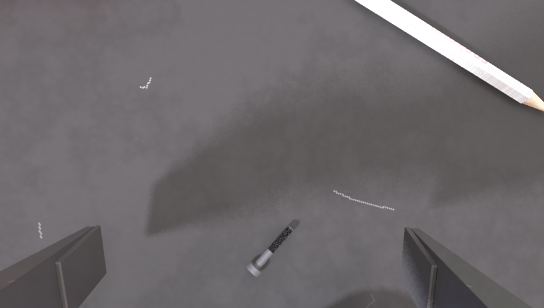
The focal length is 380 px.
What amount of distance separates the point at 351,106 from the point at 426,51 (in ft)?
0.129

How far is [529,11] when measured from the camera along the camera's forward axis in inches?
6.31

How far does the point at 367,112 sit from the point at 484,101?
0.167 ft

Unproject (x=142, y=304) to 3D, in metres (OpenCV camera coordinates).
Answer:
(-0.047, 0.054, 0.138)

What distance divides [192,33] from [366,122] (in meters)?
0.075

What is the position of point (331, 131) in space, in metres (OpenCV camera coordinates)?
(0.023, -0.009, 0.148)

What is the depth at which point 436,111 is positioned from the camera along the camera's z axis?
0.506ft

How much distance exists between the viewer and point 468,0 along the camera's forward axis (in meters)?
0.156

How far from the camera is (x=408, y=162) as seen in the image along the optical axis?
15.2 centimetres

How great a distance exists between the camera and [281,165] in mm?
145

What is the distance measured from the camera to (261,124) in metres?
0.144

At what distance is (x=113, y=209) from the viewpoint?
0.448 ft

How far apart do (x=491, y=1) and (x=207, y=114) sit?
4.96 inches

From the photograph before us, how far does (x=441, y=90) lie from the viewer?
0.507 ft

